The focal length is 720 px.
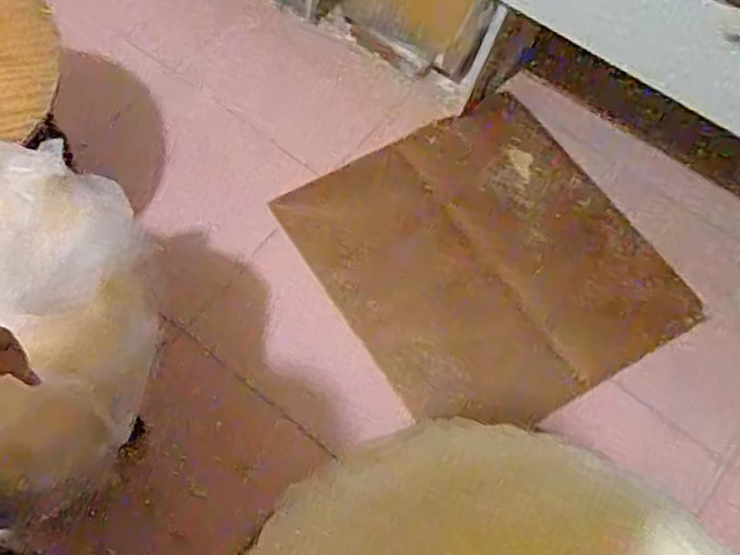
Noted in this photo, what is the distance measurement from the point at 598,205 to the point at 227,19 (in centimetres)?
105.5

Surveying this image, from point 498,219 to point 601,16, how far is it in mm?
476

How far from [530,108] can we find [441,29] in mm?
298

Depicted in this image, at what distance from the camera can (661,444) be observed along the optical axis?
1.63 m

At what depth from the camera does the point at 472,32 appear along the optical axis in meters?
1.78

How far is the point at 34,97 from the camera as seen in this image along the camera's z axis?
1186 mm

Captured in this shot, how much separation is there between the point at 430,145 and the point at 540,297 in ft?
1.51

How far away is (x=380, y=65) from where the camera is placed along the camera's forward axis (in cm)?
188.3

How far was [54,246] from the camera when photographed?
0.87 m

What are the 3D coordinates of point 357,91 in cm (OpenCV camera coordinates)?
(-3.7, -47.5, 188.3)

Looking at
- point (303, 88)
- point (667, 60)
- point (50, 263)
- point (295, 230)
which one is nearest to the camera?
point (50, 263)

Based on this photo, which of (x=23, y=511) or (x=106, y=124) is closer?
(x=23, y=511)

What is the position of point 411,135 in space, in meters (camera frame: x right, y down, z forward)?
(0.095, -0.352, 1.848)

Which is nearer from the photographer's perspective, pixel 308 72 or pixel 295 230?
pixel 295 230

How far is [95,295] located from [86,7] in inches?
53.76

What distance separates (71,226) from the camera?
88.6 cm

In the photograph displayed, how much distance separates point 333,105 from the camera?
1.88 m

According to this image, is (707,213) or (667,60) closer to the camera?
(667,60)

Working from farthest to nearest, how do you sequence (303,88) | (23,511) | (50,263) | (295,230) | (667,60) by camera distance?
(303,88)
(295,230)
(667,60)
(50,263)
(23,511)

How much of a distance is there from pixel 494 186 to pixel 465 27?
0.38 m

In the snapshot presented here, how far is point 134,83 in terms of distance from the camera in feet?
5.80

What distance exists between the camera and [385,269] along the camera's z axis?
1.64 m

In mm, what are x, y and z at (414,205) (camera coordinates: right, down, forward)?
(99, -171, 1755)
